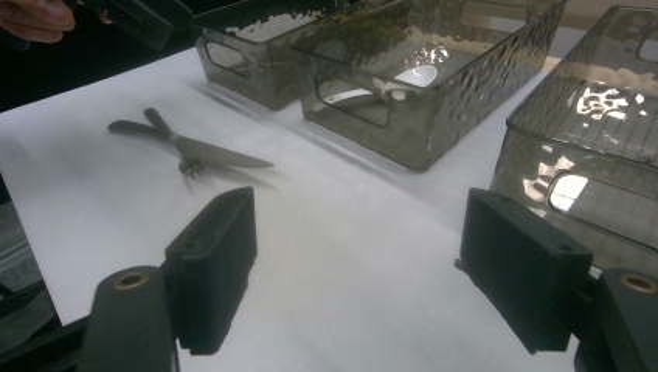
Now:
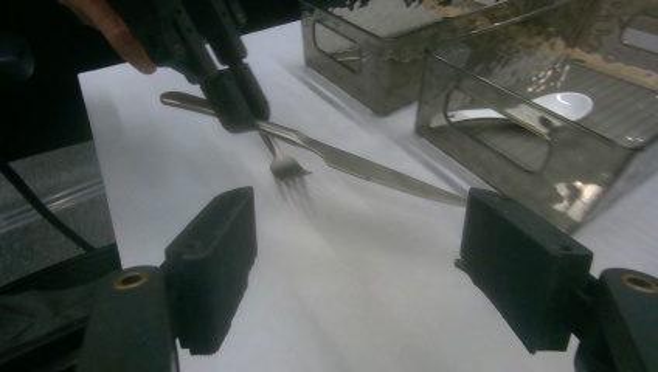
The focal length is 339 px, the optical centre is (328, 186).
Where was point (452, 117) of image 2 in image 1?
[330, 100]
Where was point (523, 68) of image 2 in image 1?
[392, 54]
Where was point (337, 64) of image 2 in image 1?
[231, 73]
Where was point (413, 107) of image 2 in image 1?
[299, 98]
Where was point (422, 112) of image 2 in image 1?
[305, 100]
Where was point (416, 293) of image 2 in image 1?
[305, 236]
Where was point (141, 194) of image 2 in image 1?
[56, 211]
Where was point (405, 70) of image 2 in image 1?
[286, 67]
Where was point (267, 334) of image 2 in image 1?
hidden
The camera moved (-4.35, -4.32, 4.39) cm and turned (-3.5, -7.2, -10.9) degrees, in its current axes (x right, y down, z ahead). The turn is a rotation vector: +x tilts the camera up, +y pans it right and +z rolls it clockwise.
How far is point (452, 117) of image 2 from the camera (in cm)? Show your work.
Same point in image 1: (330, 100)
Lens distortion: small
Corrected for the turn = (330, 100) rotated by (3.5, 7.2, 10.9) degrees = (392, 83)
Shift in x = 392 − 452 = -60 px
Pixels from centre = 392 − 328 = 64 px
Depth = (focal length × move right − pixels from centre × move ahead) ÷ shift = (339 × (-4.35) − 64 × 4.39) ÷ (-60) = (-1474.65 − 280.96) ÷ (-60) = -1755.61 ÷ (-60) = 29.3 cm
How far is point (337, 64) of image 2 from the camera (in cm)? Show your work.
Same point in image 1: (231, 73)
Lens distortion: small
Corrected for the turn = (231, 73) rotated by (3.5, 7.2, 10.9) degrees = (299, 40)
Shift in x = 299 − 337 = -38 px
Pixels from centre = 299 − 328 = -29 px
Depth = (focal length × move right − pixels from centre × move ahead) ÷ shift = (339 × (-4.35) − (-29) × 4.39) ÷ (-38) = (-1474.65 − (-127.31)) ÷ (-38) = -1347.34 ÷ (-38) = 35.5 cm
